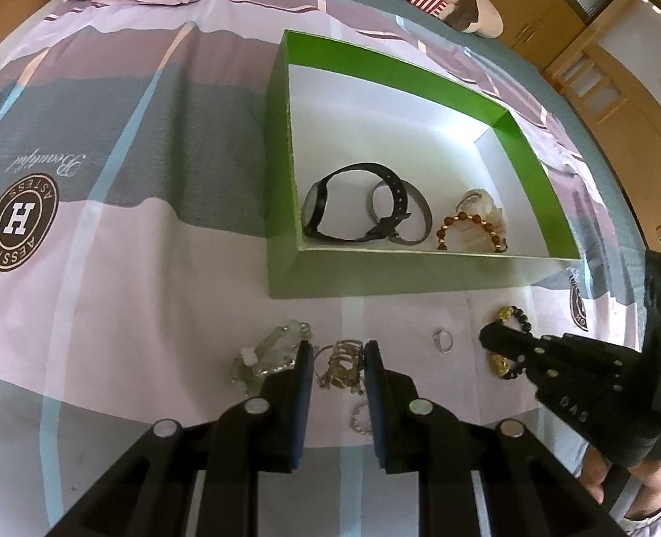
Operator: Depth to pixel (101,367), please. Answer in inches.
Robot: 5.0 in
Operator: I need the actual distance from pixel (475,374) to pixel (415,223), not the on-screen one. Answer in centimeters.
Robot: 13.3 cm
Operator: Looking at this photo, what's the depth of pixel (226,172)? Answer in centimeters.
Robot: 20.0 cm
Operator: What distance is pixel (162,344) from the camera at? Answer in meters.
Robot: 0.136 m
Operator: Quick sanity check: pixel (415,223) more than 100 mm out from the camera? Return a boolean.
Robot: True
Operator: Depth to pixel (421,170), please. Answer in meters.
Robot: 0.272 m
